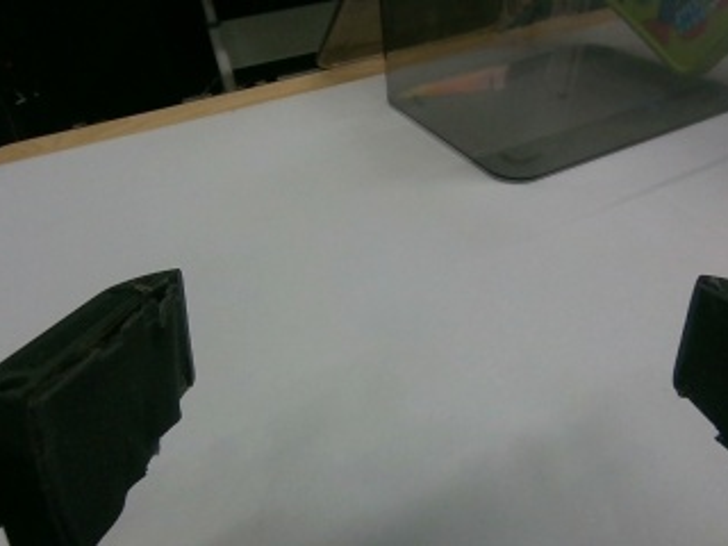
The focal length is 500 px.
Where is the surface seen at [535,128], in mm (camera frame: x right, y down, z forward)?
(93, -78, 262)

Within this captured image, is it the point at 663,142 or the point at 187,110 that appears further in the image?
the point at 187,110

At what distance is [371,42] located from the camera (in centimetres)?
43.6

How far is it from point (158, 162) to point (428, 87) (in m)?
0.191

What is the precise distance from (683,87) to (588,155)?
76 mm

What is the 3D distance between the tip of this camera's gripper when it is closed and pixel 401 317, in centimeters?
10.2

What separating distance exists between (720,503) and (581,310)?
3.33 inches

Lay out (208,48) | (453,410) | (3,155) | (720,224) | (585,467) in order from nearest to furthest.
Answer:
(585,467), (453,410), (720,224), (3,155), (208,48)

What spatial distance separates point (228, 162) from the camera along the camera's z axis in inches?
13.23

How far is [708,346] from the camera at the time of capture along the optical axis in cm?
7.9

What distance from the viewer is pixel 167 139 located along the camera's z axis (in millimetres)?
372

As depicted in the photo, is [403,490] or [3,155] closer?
[403,490]

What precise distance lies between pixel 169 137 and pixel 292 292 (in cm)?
21.0

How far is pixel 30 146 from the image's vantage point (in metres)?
0.429

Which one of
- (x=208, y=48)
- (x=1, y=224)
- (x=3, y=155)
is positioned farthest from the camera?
(x=208, y=48)

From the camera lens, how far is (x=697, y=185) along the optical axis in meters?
0.268

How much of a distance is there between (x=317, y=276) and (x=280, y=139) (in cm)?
15.5

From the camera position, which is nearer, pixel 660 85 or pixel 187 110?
pixel 660 85

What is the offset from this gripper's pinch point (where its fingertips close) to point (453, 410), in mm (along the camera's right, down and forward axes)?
(18, 42, 64)

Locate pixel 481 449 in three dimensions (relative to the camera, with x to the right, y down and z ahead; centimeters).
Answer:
(4.0, 6.0, 16.5)

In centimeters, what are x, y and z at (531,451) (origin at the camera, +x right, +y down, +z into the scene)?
(5.6, 6.0, 16.2)

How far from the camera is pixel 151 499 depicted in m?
0.164

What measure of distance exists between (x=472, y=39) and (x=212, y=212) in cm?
17.4

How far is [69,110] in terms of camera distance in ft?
5.659

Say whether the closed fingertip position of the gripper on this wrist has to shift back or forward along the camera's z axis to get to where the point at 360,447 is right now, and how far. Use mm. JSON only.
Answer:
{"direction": "forward", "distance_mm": 57}

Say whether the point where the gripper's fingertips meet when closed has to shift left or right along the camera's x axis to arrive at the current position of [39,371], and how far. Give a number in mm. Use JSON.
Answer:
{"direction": "left", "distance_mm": 53}

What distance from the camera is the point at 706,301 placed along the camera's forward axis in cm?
7.9
